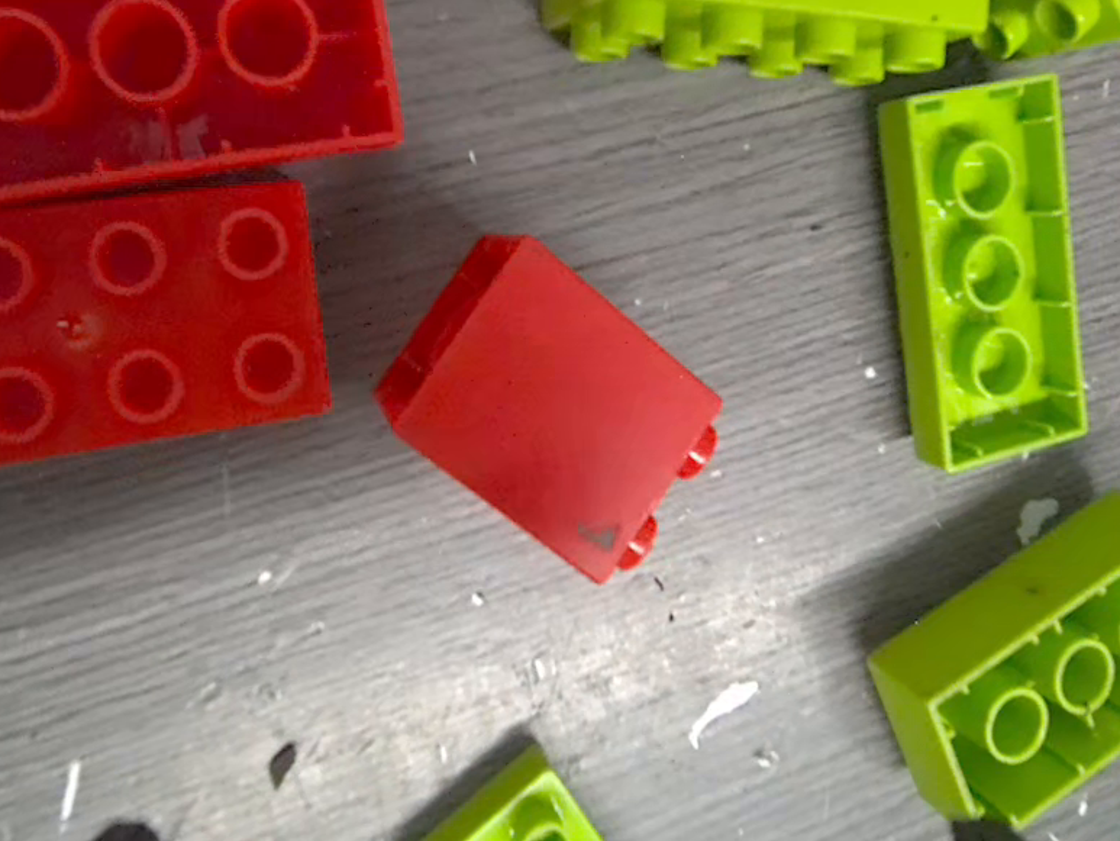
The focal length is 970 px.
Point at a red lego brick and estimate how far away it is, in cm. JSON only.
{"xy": [532, 389], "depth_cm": 13.6}
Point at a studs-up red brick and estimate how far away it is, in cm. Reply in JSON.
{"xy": [97, 322], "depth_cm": 13.1}
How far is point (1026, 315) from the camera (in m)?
0.186
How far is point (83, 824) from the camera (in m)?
0.155
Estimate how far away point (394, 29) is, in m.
0.157
